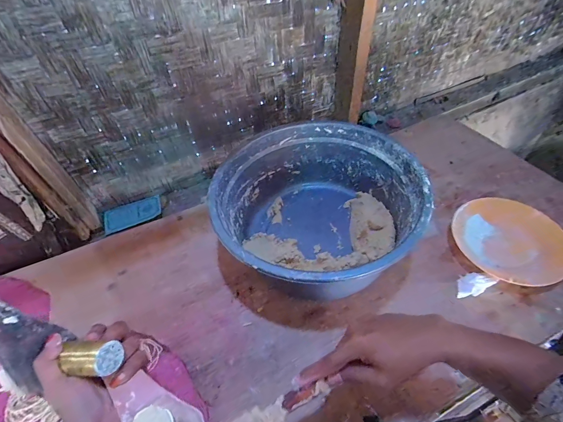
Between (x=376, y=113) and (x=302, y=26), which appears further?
(x=376, y=113)

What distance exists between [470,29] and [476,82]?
0.222m

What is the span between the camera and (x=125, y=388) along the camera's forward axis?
322 mm

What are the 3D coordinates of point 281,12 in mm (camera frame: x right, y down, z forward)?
(3, -495, 756)

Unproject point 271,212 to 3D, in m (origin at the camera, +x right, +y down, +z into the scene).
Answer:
(-0.023, 0.004, 0.751)

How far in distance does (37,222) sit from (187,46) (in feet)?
1.702

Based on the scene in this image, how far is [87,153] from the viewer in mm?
799

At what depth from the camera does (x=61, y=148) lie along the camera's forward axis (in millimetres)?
762

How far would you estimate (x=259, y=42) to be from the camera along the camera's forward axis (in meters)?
0.786

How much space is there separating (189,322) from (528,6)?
1.388m

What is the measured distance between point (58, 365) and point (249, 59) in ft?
2.497

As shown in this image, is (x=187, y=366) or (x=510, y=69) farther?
(x=510, y=69)

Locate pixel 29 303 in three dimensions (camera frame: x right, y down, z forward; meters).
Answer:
(-0.543, 0.202, 0.668)

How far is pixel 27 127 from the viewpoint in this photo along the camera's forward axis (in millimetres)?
684

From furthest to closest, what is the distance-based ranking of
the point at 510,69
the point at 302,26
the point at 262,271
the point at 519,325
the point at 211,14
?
the point at 510,69
the point at 302,26
the point at 211,14
the point at 519,325
the point at 262,271

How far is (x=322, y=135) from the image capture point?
71.4 cm

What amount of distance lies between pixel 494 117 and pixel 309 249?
1074 mm

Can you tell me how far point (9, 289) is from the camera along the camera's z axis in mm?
696

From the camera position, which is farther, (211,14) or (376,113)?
(376,113)

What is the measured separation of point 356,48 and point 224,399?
862 mm

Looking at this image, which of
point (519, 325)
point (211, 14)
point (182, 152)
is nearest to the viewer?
point (519, 325)

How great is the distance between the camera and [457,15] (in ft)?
3.008

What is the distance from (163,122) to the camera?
0.828 metres
